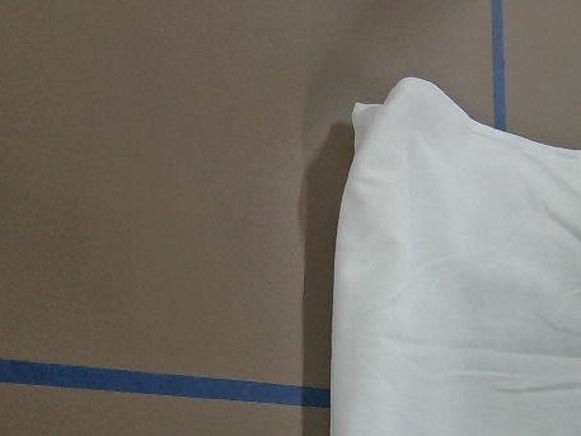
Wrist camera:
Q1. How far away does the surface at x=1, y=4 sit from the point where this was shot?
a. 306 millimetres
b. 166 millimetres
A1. a

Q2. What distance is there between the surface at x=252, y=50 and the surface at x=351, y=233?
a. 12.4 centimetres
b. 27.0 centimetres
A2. a

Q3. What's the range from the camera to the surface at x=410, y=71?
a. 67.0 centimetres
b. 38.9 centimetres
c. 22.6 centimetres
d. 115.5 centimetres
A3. b

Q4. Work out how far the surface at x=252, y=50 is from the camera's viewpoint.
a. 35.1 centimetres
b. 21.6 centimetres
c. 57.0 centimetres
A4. a

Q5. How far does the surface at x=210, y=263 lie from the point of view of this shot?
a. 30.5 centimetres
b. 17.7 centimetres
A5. a

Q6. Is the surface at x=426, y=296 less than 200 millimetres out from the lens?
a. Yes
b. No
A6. b

